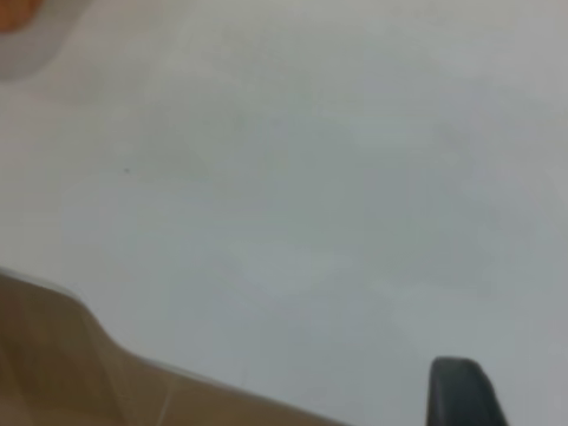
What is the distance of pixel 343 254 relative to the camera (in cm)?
45.6

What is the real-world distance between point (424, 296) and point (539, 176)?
11.9cm

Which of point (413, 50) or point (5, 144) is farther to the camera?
point (413, 50)

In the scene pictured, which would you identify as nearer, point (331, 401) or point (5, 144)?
point (331, 401)

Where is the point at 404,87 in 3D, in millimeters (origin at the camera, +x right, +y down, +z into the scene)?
(84, -87, 505)

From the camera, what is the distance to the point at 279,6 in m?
0.525

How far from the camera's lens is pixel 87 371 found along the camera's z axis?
50.81 inches

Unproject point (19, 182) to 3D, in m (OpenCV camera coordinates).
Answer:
(-0.168, -0.019, 0.461)

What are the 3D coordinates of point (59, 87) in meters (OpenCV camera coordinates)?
(-0.151, -0.084, 0.488)

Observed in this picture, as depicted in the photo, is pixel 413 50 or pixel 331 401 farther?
pixel 413 50

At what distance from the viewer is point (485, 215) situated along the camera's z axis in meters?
0.472

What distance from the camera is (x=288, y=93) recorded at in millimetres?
498

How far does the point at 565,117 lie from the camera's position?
50.4 cm

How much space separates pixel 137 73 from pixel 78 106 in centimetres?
4.6

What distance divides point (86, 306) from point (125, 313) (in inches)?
0.95

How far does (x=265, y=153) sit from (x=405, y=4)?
0.528 feet

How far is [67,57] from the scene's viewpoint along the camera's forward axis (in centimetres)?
49.7

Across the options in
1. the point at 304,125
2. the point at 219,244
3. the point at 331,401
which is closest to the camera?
the point at 331,401

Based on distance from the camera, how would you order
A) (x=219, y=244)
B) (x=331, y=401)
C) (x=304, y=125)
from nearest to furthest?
(x=331, y=401) → (x=219, y=244) → (x=304, y=125)

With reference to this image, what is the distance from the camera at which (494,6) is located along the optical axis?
0.536 m

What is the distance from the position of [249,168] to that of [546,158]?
201 millimetres

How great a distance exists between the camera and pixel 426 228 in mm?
466

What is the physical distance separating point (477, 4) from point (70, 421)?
1.030 metres
